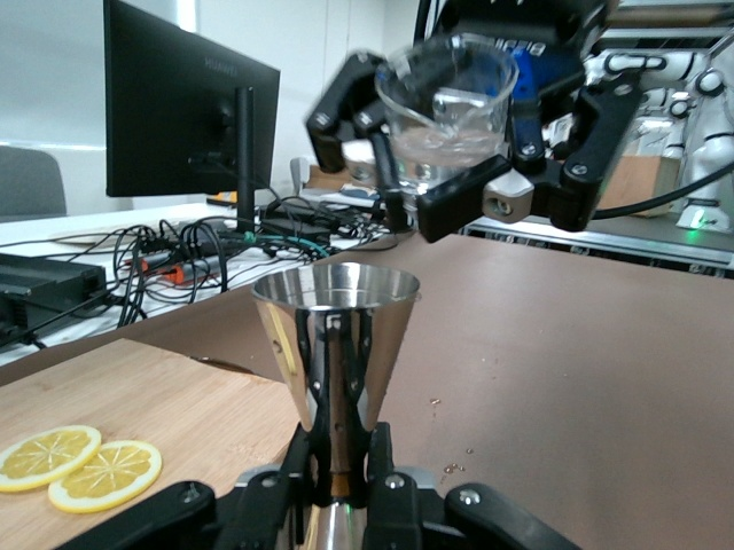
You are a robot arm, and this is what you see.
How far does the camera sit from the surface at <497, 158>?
Maybe 19.2 centimetres.
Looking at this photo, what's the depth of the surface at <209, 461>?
It's 29.1 centimetres away.
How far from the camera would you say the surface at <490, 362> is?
Roughly 51.7 centimetres from the viewpoint.
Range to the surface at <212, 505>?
Depth: 11.2 centimetres.
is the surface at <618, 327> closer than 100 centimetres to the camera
Yes.
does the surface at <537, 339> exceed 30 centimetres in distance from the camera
Yes.
